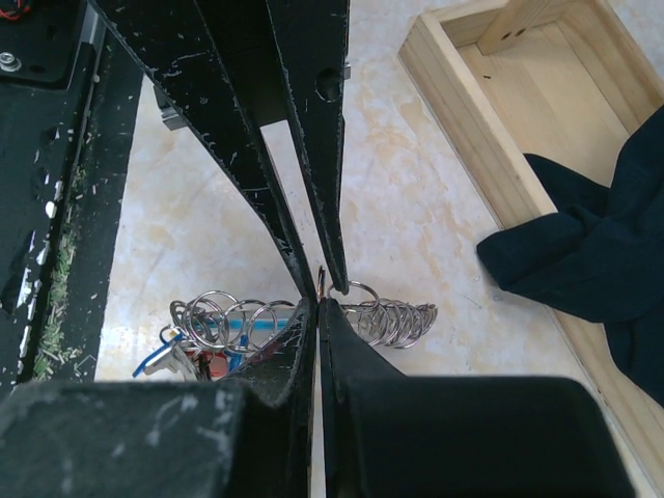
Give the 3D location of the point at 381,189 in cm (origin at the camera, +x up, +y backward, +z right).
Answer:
(5.5, -35.7, 4.3)

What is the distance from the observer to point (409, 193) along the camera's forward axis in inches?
14.28

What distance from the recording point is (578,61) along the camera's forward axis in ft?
1.516

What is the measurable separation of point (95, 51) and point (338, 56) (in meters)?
0.321

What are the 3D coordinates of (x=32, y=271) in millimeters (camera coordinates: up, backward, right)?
(-13, -270, -201)

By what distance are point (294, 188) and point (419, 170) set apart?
11.9 centimetres

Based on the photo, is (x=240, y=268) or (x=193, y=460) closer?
(x=193, y=460)

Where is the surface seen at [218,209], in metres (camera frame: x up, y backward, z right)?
(0.034, -0.315, -0.088)

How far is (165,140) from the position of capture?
1.051 feet

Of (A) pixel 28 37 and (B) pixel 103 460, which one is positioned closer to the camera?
(B) pixel 103 460

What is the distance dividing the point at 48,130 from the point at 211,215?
0.439 ft

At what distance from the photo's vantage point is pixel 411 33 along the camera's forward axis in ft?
1.238

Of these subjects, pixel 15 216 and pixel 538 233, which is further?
pixel 538 233

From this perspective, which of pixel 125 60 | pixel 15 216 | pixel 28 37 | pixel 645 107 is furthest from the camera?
pixel 645 107

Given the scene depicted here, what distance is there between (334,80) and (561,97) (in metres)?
0.429

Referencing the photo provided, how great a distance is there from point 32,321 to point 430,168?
13.07 inches

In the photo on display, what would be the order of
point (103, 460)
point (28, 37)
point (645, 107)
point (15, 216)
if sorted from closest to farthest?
point (103, 460)
point (15, 216)
point (28, 37)
point (645, 107)

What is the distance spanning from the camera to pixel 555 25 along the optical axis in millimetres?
469

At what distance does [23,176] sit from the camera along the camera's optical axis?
0.933 ft

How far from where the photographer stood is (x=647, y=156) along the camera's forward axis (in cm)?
32.8

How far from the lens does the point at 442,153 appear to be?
38.5 centimetres

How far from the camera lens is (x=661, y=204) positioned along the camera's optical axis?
0.294 m

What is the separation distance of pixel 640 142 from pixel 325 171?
1.107ft
